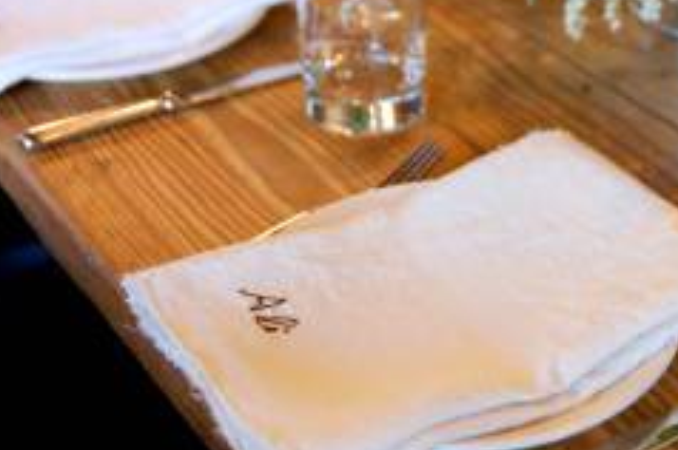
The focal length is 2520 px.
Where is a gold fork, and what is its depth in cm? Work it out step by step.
Location: (391, 180)
Edge pixels: (252, 240), (442, 152)
Apparent size = √((442 - 252)² + (240 - 152)²) = 209 px
Real size ≈ 9.8 cm
Distance = focal length · real size / apparent size = 2520 · 9.8 / 209 = 118.2 cm
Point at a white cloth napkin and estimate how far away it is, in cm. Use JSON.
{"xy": [423, 314], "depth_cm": 104.4}
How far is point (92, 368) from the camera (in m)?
1.395
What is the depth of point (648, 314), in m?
1.038
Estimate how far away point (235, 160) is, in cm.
118.7
